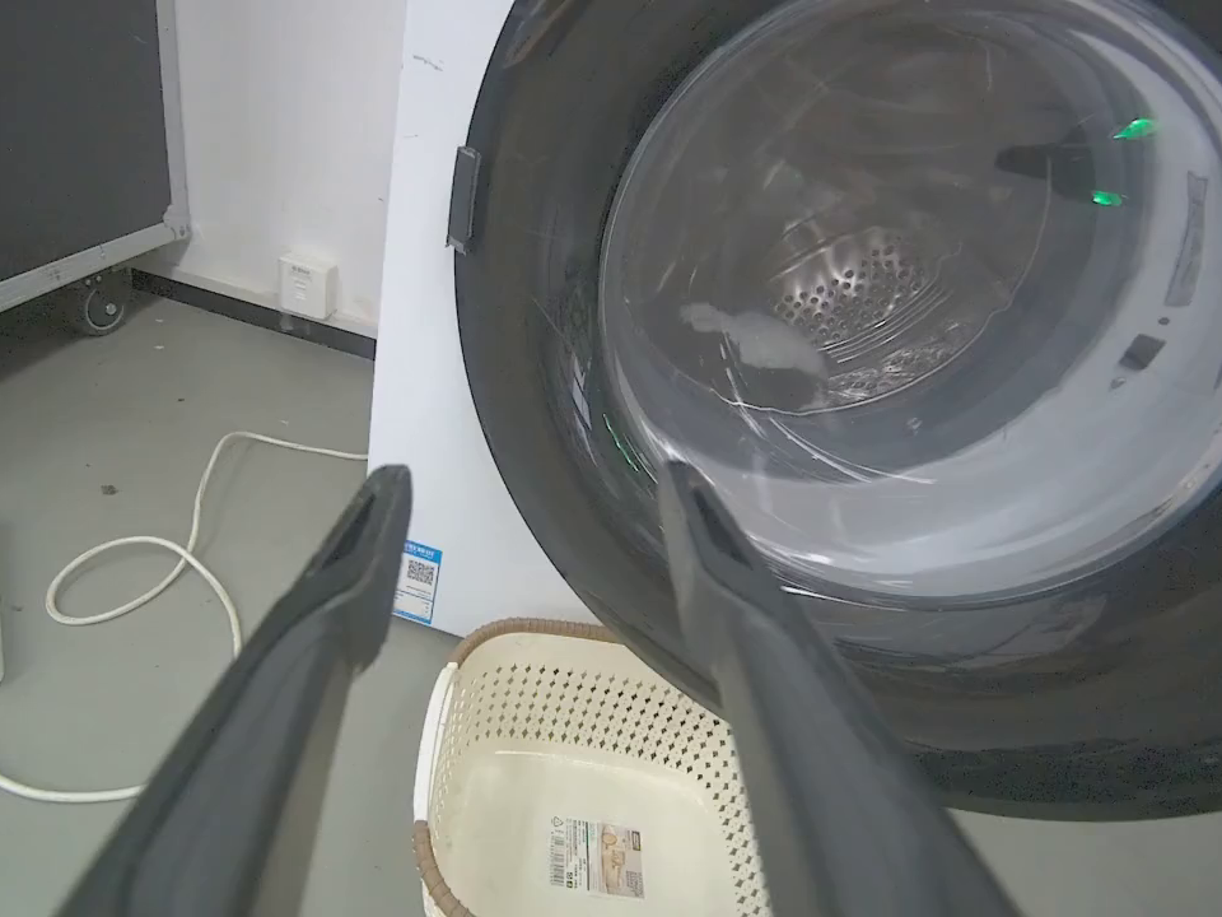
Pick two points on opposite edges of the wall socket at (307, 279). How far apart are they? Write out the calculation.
Actual span ≈ 11.1 cm
Endpoints: (305, 316), (309, 254)
Span in pixels = sqrt((309 - 305)^2 + (316 - 254)^2) = 62 px
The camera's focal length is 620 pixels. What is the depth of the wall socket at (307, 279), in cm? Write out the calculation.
Distance = focal length * actual span / span in pixels = 620 * 11.1 / 62 = 111.0 cm
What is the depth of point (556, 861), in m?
0.512
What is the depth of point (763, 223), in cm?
41.3
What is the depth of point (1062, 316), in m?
0.385
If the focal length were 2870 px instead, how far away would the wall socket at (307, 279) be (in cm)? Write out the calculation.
Distance = focal length * actual span / span in pixels = 2870 * 11.1 / 62 = 513.8 cm
